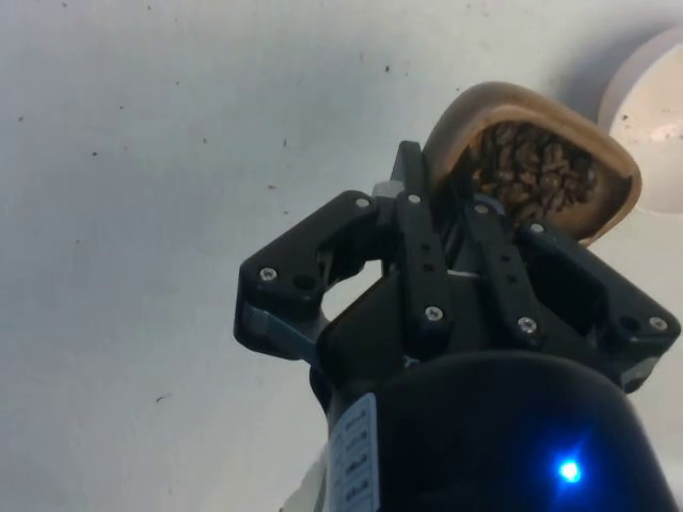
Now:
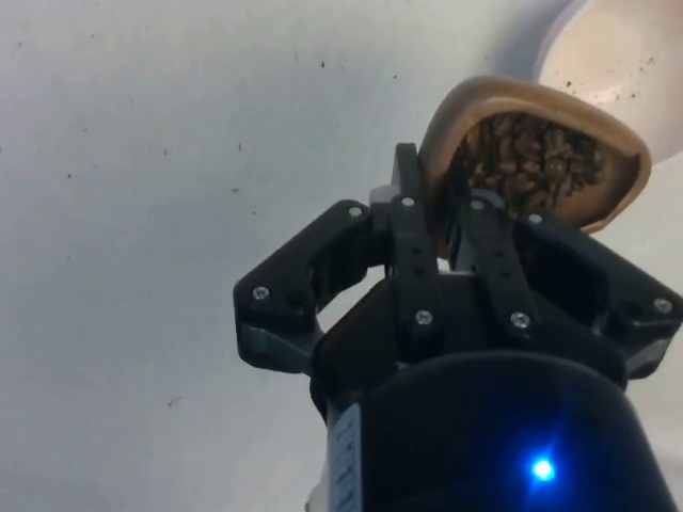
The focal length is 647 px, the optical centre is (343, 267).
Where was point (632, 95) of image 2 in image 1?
[680, 136]
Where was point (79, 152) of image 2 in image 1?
[110, 129]
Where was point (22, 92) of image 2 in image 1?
[58, 57]
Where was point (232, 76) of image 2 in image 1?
[291, 69]
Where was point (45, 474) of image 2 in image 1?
[9, 463]
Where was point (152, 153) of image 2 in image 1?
[190, 139]
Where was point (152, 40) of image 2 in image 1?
[213, 20]
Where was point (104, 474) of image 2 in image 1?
[74, 467]
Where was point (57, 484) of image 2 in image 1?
[20, 475]
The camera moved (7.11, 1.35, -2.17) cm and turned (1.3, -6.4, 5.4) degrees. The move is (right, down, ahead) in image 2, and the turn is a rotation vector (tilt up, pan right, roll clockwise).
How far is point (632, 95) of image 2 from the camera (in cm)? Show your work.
In image 1: (680, 136)
Lens distortion: small
Without the rotation = (680, 136) rotated by (-1.3, 6.4, -5.4) degrees = (761, 106)
Parallax in x = 761 - 632 = 129 px
Pixels from centre = 761 - 343 = 418 px
Depth = (focal length * move right - pixels from centre * move ahead) / parallax = (647 * 7.11 - 418 * (-2.17)) / 129 = (4600.17 - (-907.06)) / 129 = 5507.23 / 129 = 42.7 cm
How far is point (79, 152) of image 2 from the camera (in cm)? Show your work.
In image 1: (110, 129)
Lens distortion: small
Without the rotation = (110, 129) rotated by (-1.3, 6.4, -5.4) degrees = (179, 167)
Parallax in x = 179 - 79 = 100 px
Pixels from centre = 179 - 343 = -164 px
Depth = (focal length * move right - pixels from centre * move ahead) / parallax = (647 * 7.11 - (-164) * (-2.17)) / 100 = (4600.17 - 355.88) / 100 = 4244.29 / 100 = 42.4 cm
